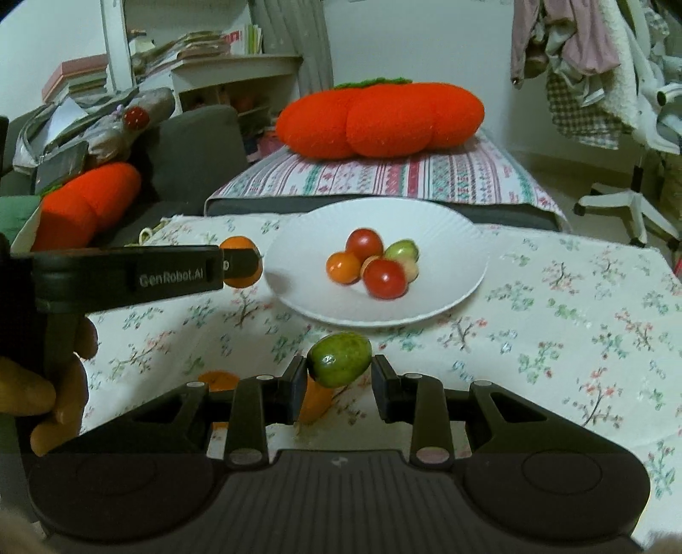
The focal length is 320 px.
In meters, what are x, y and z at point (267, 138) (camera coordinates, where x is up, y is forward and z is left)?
(0.833, 1.575, 0.387)

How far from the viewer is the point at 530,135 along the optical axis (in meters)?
1.382

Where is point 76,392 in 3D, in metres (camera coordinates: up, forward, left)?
(-0.053, 0.116, 0.135)

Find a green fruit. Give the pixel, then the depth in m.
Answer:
(340, 359), 0.133 m

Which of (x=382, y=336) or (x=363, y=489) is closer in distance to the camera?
(x=363, y=489)

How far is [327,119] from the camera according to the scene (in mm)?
410

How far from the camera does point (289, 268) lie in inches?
11.81

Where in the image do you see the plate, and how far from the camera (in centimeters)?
(448, 239), 30.9 centimeters

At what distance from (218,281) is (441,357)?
0.173m

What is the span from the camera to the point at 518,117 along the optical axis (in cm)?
135.6

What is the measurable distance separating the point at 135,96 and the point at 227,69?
708mm

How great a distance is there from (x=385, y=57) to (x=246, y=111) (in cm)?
85.1

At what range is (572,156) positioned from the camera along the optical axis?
1318 mm

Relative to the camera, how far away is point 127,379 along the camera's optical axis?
24.2 centimetres

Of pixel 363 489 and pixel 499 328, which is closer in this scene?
pixel 363 489

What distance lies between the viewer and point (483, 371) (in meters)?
0.215

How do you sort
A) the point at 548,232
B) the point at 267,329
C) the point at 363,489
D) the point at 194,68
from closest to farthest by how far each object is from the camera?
the point at 363,489 → the point at 267,329 → the point at 548,232 → the point at 194,68

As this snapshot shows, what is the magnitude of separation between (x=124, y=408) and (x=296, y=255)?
0.224 meters

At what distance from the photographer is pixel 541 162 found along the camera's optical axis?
1.442 m
